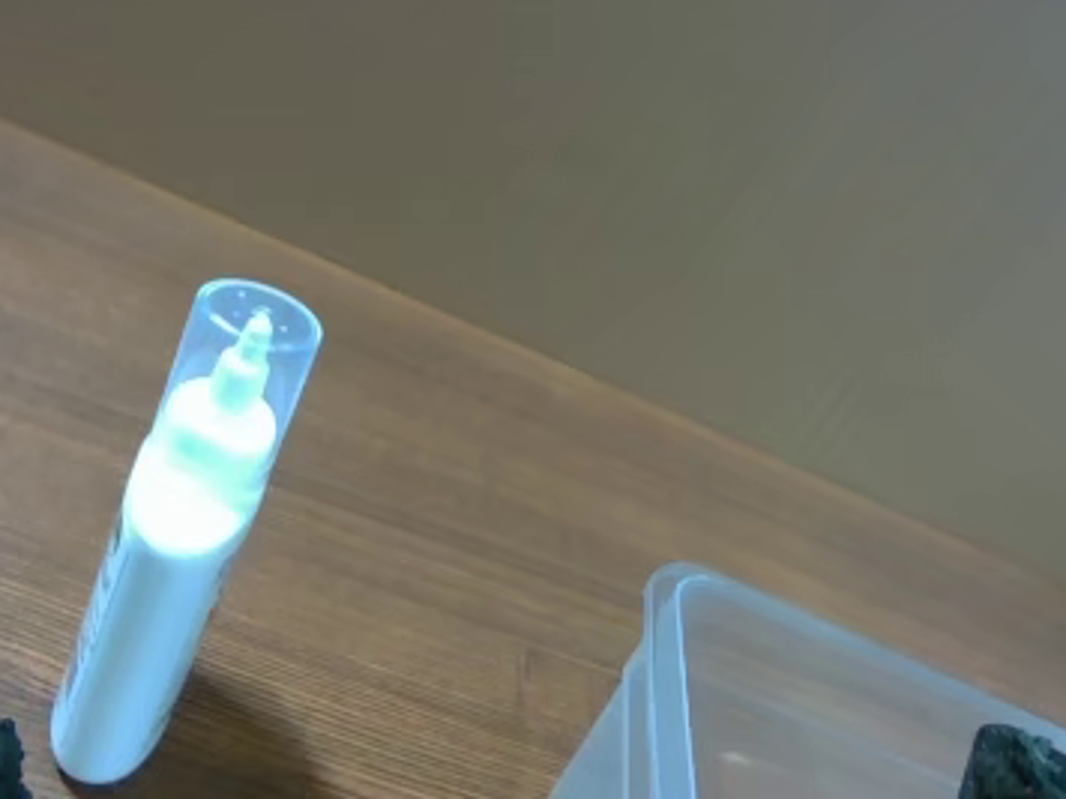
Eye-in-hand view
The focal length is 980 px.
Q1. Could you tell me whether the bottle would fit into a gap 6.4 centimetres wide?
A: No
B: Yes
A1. B

